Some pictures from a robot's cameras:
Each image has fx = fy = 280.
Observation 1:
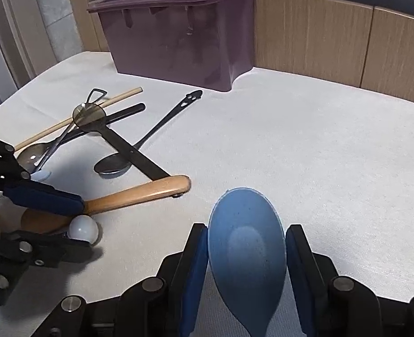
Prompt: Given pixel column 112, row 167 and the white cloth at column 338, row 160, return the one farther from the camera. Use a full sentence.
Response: Out of pixel column 112, row 167 and the white cloth at column 338, row 160, the one further from the camera is pixel column 112, row 167.

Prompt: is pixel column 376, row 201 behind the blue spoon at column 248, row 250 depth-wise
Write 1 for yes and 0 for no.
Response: 1

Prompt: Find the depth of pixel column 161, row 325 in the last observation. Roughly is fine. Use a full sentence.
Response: The distance from the camera to pixel column 161, row 325 in the last observation is 7 centimeters.

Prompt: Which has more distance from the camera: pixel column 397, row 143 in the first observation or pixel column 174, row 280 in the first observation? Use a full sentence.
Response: Of pixel column 174, row 280 in the first observation and pixel column 397, row 143 in the first observation, the one sitting further away is pixel column 397, row 143 in the first observation.

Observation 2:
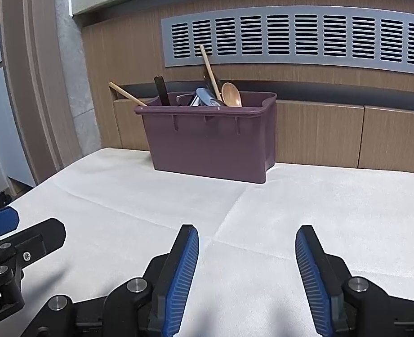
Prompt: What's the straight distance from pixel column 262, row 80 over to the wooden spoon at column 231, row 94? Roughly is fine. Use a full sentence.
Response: A string stretched from pixel column 262, row 80 to the wooden spoon at column 231, row 94 would measure 5 centimeters.

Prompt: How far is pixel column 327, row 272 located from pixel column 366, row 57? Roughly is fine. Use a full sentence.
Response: distance from pixel column 327, row 272 to pixel column 366, row 57 is roughly 31 centimeters

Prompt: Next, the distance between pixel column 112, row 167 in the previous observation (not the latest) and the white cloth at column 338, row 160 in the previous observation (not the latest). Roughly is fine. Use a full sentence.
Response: Pixel column 112, row 167 in the previous observation (not the latest) and the white cloth at column 338, row 160 in the previous observation (not the latest) sit about 18 centimeters from each other.

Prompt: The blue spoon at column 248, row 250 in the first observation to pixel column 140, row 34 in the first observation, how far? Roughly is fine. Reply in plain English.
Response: Straight-line distance, the blue spoon at column 248, row 250 in the first observation to pixel column 140, row 34 in the first observation: 26 centimeters.

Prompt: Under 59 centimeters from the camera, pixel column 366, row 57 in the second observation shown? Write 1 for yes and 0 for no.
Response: 1

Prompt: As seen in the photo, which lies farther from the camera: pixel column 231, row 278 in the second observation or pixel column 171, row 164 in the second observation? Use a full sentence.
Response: Of pixel column 231, row 278 in the second observation and pixel column 171, row 164 in the second observation, the more distant from the viewpoint is pixel column 171, row 164 in the second observation.

